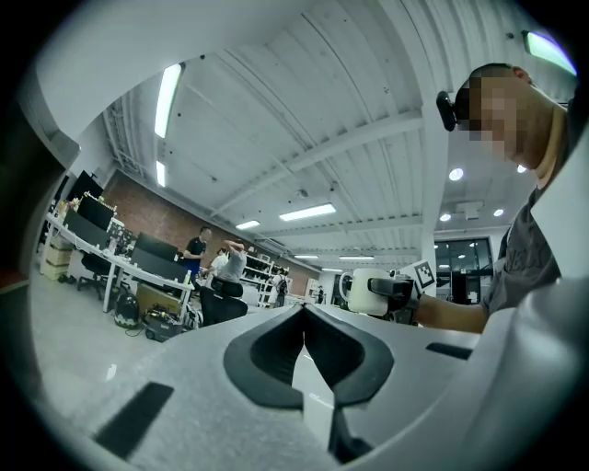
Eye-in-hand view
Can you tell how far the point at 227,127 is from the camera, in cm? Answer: roughly 149.1 centimetres
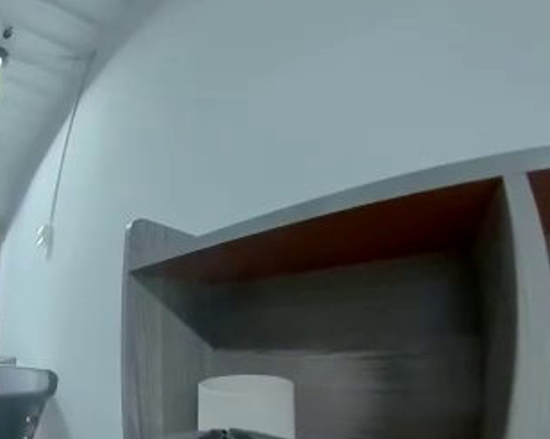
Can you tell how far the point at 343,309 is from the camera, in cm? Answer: roughly 25.9 centimetres
